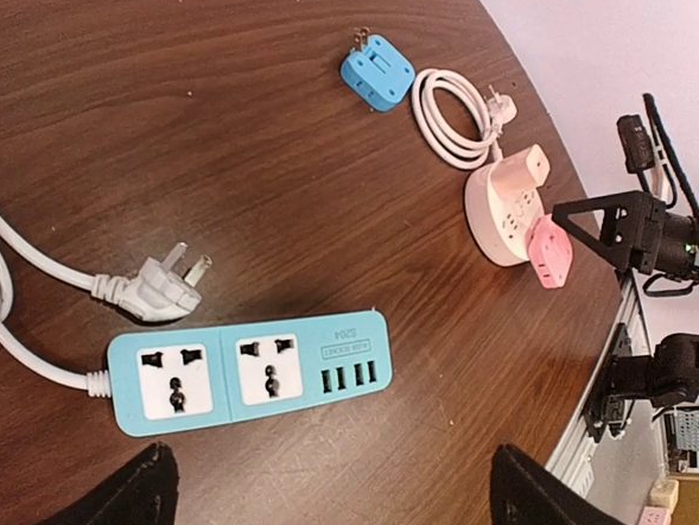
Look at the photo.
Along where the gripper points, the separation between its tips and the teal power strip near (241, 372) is 0.088 meters.
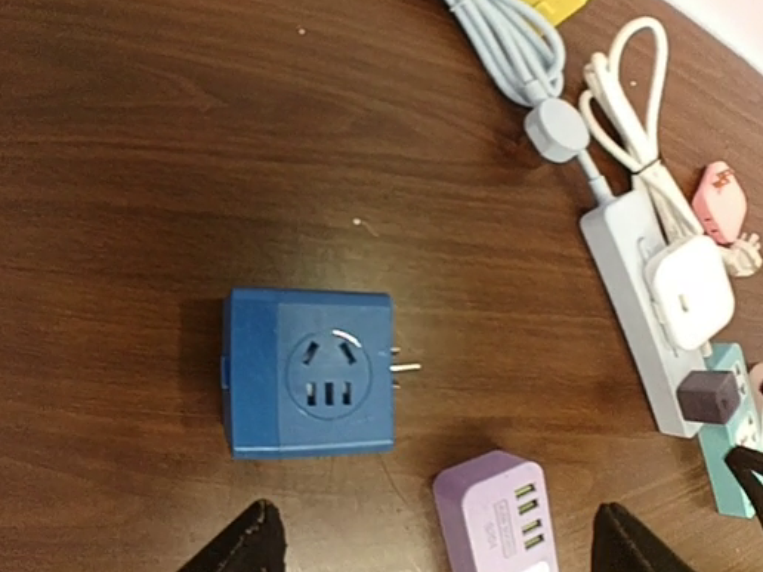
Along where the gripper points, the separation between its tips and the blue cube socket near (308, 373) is 0.073 meters.
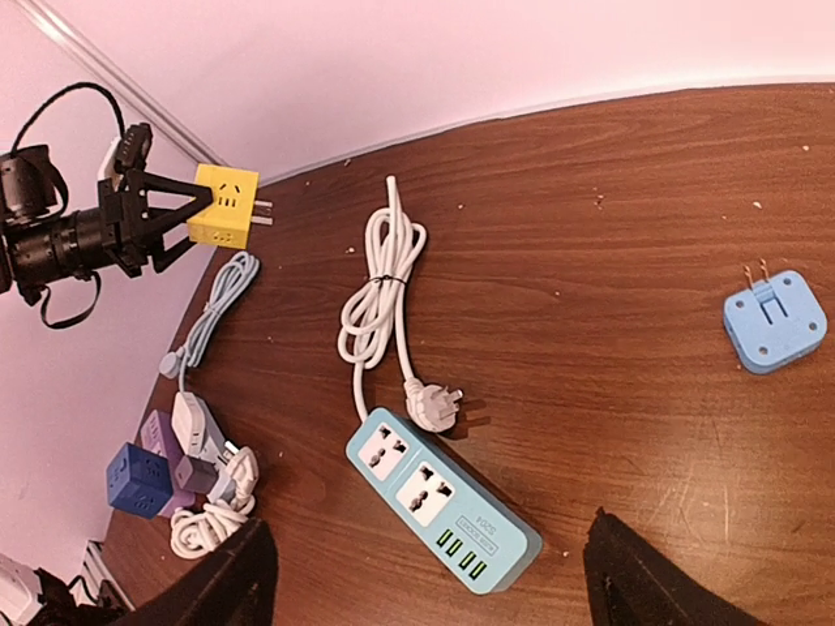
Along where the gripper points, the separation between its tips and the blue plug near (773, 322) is 0.136 meters.
